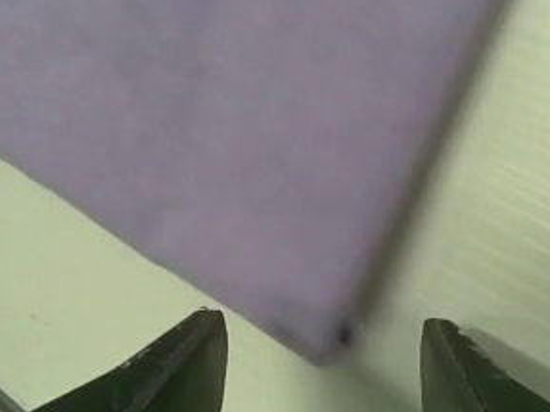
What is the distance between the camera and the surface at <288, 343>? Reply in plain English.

From the viewpoint of this photo, the surface at <288, 343> is 18.4 cm away.

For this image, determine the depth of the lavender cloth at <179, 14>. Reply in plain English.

The photo places the lavender cloth at <179, 14> at a depth of 19.6 cm.

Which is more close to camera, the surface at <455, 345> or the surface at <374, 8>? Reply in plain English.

In the depth comparison of the surface at <455, 345> and the surface at <374, 8>, the closer one is the surface at <455, 345>.

